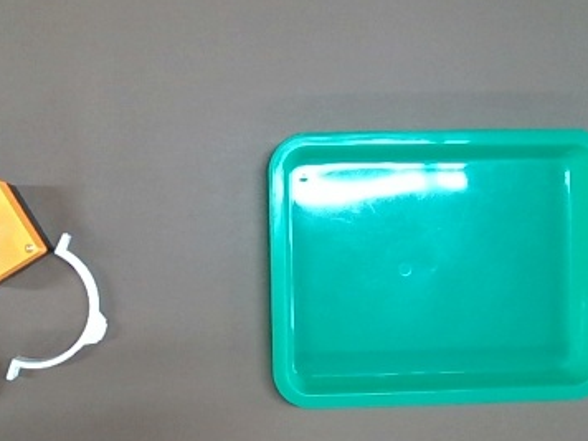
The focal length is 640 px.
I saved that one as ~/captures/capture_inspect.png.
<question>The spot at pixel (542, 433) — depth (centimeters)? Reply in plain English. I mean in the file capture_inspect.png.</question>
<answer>I'd estimate 66.4 centimeters.</answer>
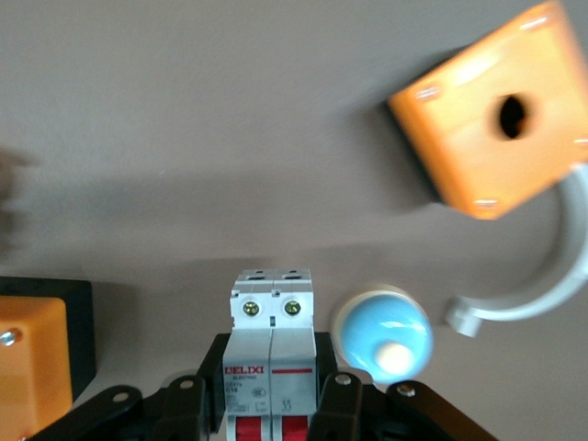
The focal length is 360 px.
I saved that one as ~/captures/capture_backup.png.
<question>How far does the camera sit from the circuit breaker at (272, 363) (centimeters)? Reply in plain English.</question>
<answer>13.2 centimeters or so.</answer>
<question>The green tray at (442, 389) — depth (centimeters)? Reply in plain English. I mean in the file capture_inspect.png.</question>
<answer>Roughly 62.7 centimeters from the viewpoint.</answer>
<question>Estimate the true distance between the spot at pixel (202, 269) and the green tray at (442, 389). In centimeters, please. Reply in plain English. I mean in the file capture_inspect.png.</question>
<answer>Around 26.1 centimeters.</answer>
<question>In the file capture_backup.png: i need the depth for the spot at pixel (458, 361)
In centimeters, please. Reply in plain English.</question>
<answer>I'd say 26.4 centimeters.</answer>
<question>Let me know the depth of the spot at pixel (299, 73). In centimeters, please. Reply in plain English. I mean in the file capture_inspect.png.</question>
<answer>It's roughly 64.9 centimeters from the lens.</answer>
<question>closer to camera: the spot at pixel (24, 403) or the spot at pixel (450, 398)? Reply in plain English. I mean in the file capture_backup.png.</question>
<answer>The spot at pixel (24, 403) is nearer.</answer>
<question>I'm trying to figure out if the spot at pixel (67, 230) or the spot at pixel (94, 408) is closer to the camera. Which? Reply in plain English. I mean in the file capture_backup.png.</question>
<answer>The spot at pixel (94, 408) is closer to the camera.</answer>
